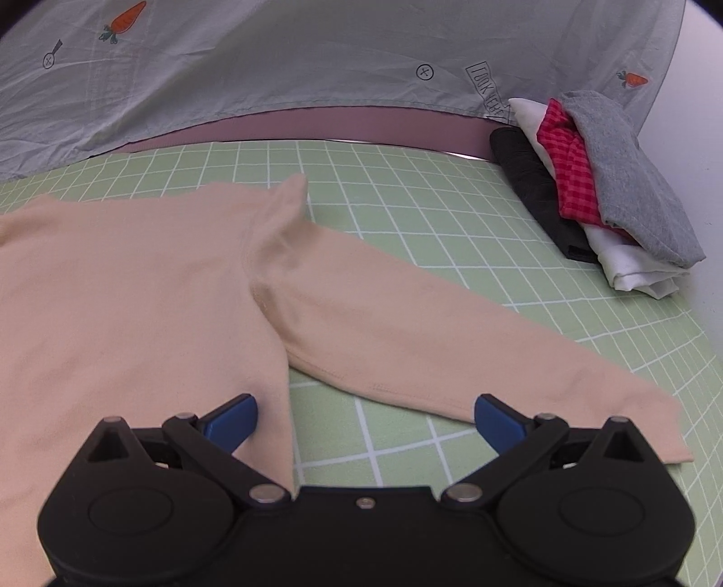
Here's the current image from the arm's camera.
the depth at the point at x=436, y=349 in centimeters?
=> I'd say 22cm.
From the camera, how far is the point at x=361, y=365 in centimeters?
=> Estimated at 20cm.
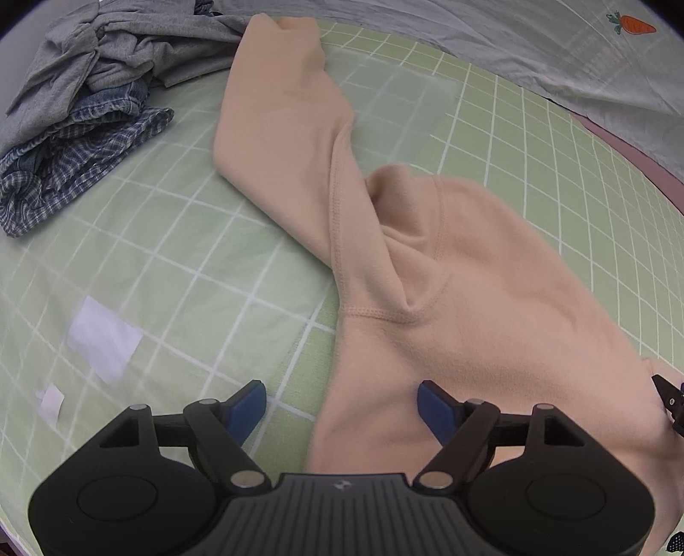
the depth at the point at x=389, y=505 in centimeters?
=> I'd say 5cm.
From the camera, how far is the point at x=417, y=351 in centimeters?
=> Estimated at 15cm.
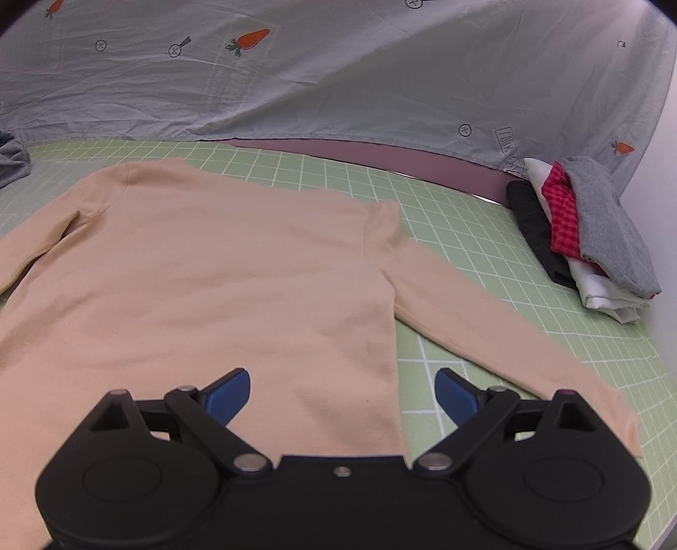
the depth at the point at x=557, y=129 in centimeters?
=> I'd say 51cm.
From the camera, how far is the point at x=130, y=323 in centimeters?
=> Estimated at 19cm.
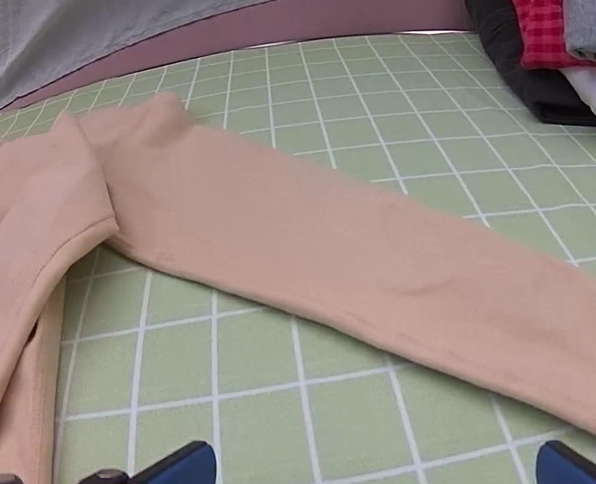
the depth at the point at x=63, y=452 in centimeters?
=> I'd say 19cm.
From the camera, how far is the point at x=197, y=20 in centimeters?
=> Estimated at 55cm.
